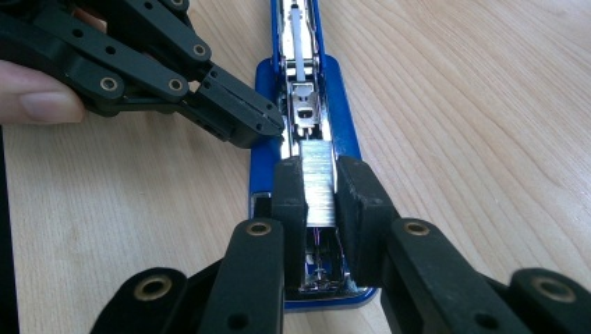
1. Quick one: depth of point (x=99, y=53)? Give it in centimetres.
10.1 centimetres.
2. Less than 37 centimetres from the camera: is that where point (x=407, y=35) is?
Yes
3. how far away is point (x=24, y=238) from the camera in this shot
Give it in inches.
About 5.8 inches from the camera.
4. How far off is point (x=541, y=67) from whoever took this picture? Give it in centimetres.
Roughly 18.5 centimetres.
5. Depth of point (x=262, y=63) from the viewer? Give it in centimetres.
Depth: 17.4 centimetres.
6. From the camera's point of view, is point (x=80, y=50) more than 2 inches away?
Yes
